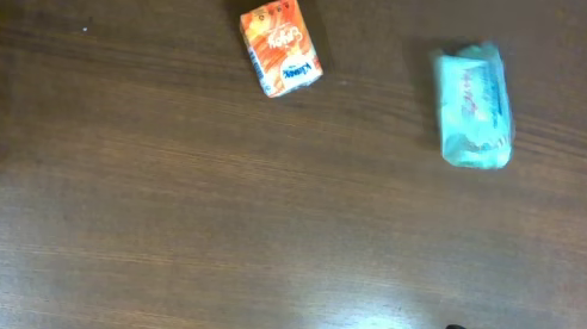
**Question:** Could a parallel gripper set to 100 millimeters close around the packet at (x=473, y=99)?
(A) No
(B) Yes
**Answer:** B

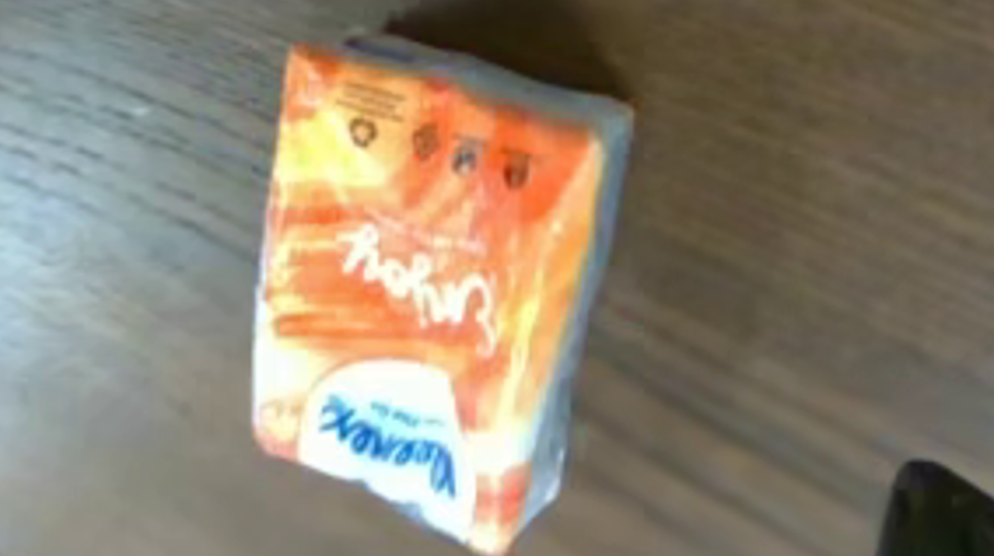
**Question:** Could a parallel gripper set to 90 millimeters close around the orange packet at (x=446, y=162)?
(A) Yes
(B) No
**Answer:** A

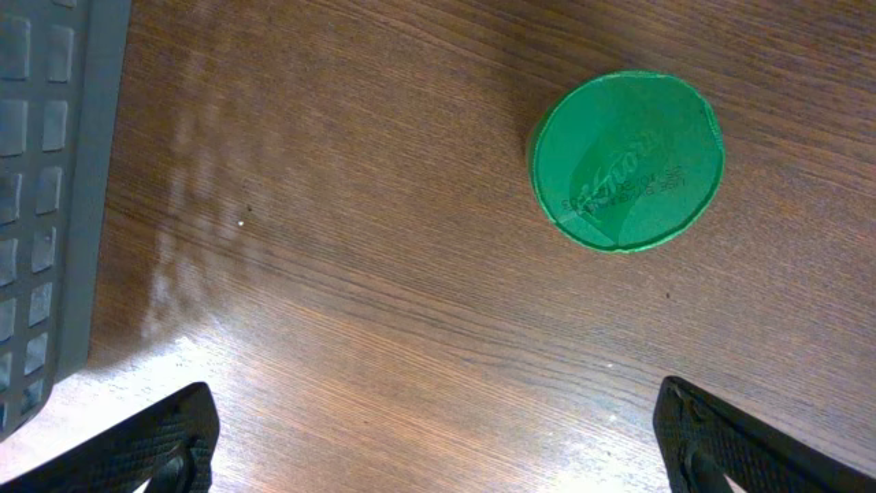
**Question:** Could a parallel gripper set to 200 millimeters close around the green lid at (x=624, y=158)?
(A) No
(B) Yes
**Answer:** B

